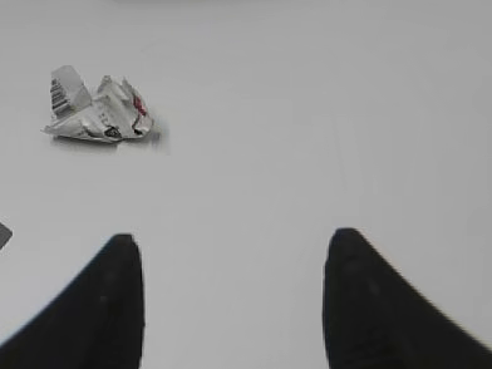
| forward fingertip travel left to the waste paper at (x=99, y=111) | 28.4 cm |
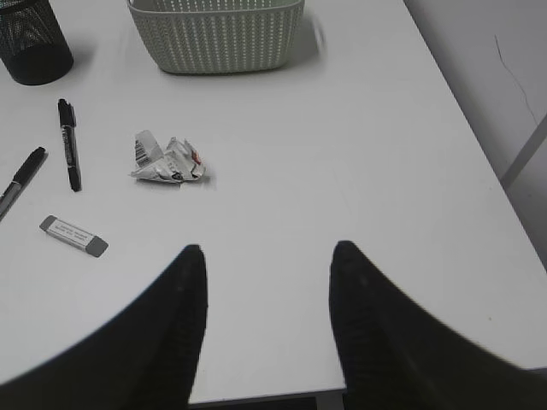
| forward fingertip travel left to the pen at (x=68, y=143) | 32.0 cm |
